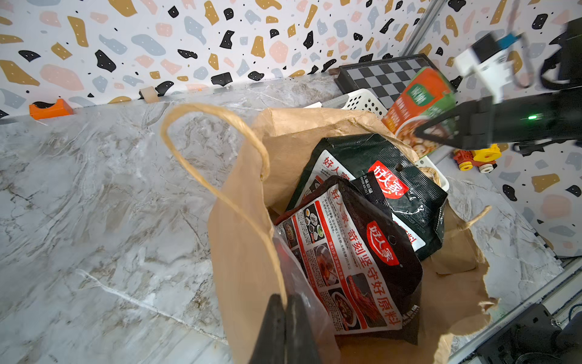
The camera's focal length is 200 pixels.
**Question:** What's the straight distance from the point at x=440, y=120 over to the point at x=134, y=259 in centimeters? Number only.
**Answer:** 56.7

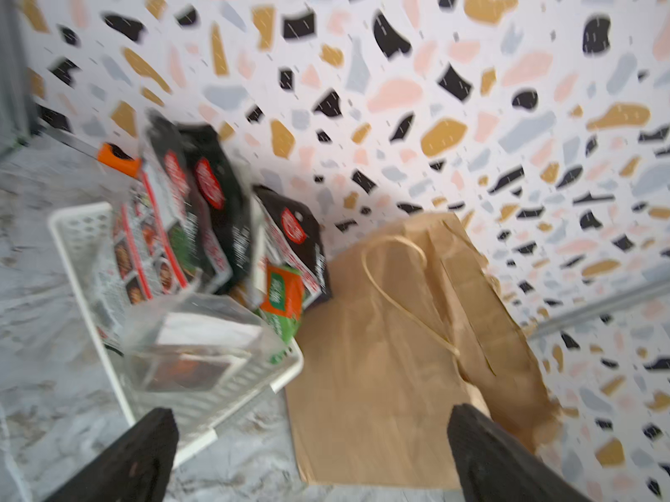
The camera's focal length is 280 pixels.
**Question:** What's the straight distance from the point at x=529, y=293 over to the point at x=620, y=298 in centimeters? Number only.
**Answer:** 21.1

